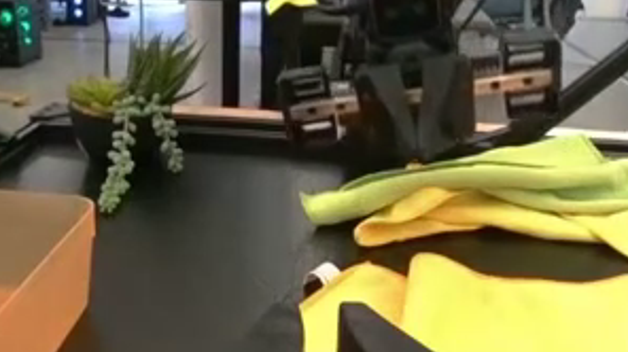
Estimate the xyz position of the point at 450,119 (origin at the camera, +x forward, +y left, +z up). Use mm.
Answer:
(450, -86, 35)

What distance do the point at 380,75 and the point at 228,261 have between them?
0.17 m

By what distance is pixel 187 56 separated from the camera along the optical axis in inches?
26.81

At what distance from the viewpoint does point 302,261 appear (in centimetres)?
50.4

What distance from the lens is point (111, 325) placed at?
40.9 centimetres

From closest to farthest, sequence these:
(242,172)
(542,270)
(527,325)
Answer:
(527,325) → (542,270) → (242,172)

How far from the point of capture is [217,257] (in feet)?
1.65

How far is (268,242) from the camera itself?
0.53m

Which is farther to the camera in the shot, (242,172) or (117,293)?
(242,172)

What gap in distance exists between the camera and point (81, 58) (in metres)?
4.71

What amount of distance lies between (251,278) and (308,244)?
0.07 m

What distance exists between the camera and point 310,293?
46.3cm

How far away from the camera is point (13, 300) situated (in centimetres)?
30.8

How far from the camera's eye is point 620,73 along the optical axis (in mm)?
704

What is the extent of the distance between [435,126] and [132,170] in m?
0.33

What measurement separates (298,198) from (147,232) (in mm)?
146

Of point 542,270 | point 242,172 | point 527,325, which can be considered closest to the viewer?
point 527,325

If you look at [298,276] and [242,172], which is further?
[242,172]

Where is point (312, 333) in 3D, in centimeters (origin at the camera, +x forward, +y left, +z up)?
(40.8, 0.1, -9.5)

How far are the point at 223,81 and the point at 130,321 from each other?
165.6 centimetres

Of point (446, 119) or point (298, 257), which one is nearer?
point (446, 119)

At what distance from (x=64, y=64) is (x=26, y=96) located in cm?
76.3

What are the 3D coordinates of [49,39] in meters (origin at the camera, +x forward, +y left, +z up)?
(5.123, 2.008, 1.034)
